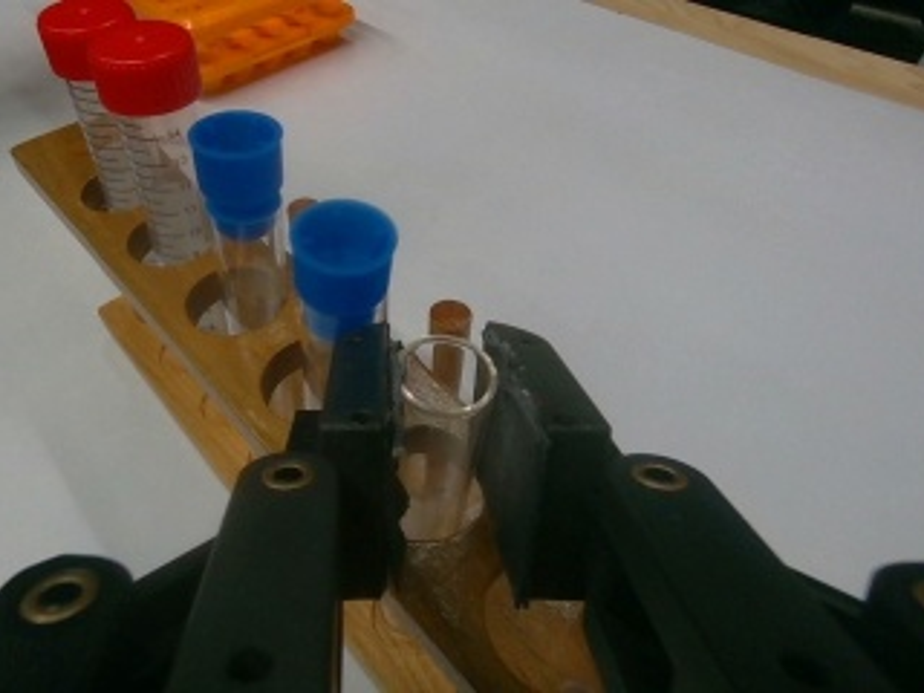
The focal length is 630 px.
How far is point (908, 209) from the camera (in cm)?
27.5
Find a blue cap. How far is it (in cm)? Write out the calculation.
Pixel: (232, 137)
Endpoints: (235, 111), (235, 238)
Span in pixels = 238 - 111 = 127 px
Actual span ≈ 2.2 cm
Depth = focal length · actual span / span in pixels = 630 · 2.2 / 127 = 10.9 cm
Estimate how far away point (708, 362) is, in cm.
22.8
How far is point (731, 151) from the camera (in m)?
0.31
